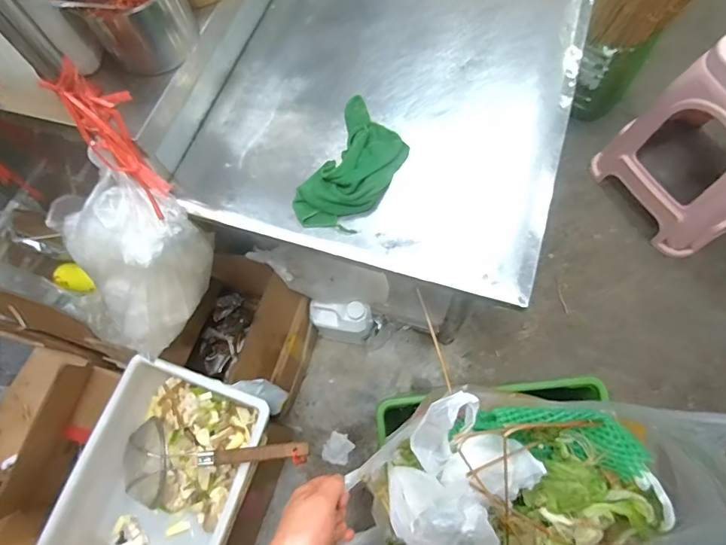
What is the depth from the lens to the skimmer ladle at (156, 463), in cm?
84.7
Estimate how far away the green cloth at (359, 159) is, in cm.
69.6
